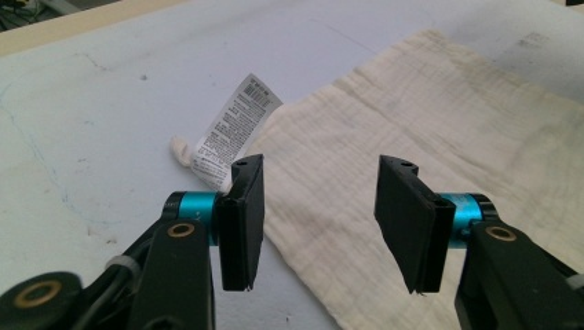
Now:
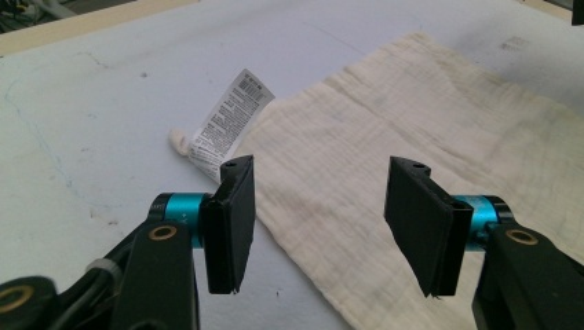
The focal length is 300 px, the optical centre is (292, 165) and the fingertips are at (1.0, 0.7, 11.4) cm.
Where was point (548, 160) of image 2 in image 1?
[574, 168]
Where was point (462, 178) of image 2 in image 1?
[482, 189]
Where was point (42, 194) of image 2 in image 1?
[36, 209]
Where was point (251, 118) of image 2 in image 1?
[257, 126]
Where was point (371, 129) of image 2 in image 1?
[384, 136]
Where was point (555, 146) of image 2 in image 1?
[580, 152]
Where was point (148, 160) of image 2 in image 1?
[148, 171]
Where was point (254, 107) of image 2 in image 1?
[260, 114]
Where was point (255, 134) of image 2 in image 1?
[261, 142]
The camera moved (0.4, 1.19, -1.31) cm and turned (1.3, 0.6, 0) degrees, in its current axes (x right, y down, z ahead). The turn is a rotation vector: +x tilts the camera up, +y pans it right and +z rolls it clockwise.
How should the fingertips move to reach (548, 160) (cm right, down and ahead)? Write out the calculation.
Same point in image 1: (574, 168)
Lens distortion: small
Without the rotation = (574, 168) rotated by (-1.3, -0.6, 0) degrees = (568, 175)
Parallax in x = 568 - 548 = 20 px
Pixels from centre = 568 - 292 = 276 px
Depth = (focal length × move right - pixels from centre × move ahead) / parallax = (300 × 0.4 - 276 × (-1.31)) / 20 = (120 - (-361.56)) / 20 = 481.56 / 20 = 24.1 cm
Right of the camera ≈ 20.9 cm
Down from the camera ≈ -0.4 cm
From the fingertips = (right, down, depth) - fingertips = (20.9, -0.4, 24.1) - (1.0, 0.7, 11.4) = (19.9, -1.1, 12.7) cm
Between the fingers? no
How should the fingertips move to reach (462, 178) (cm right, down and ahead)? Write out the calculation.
Same point in image 1: (482, 189)
Lens distortion: small
Without the rotation = (482, 189) rotated by (-1.3, -0.6, 0) degrees = (478, 196)
Parallax in y = 196 - 178 = 18 px
Pixels from centre = 196 - 165 = 31 px
Depth = (focal length × move down - pixels from centre × move ahead) / parallax = (300 × 1.19 - 31 × (-1.31)) / 18 = (357 - (-40.61)) / 18 = 397.61 / 18 = 22.1 cm
Right of the camera = (x - centre x) × depth / focal length = (462 - 292) × 22.1 / 300 = 12.5 cm
Down from the camera = (y - centre y) × depth / focal length = (178 - 165) × 22.1 / 300 = 1.0 cm
From the fingertips = (right, down, depth) - fingertips = (12.5, 1.0, 22.1) - (1.0, 0.7, 11.4) = (11.5, 0.3, 10.7) cm
Between the fingers? no
